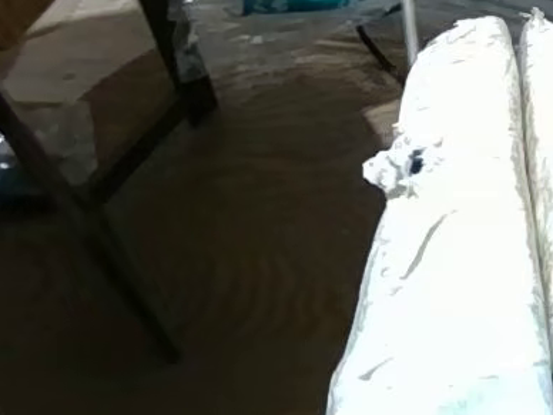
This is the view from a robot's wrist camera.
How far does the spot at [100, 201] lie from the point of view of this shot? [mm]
~805 mm
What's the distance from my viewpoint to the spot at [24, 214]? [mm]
~841 mm
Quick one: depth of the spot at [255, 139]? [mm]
~850 mm
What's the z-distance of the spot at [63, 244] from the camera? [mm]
~834 mm
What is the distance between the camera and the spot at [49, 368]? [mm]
~790 mm
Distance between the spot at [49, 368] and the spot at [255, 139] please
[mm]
~255 mm
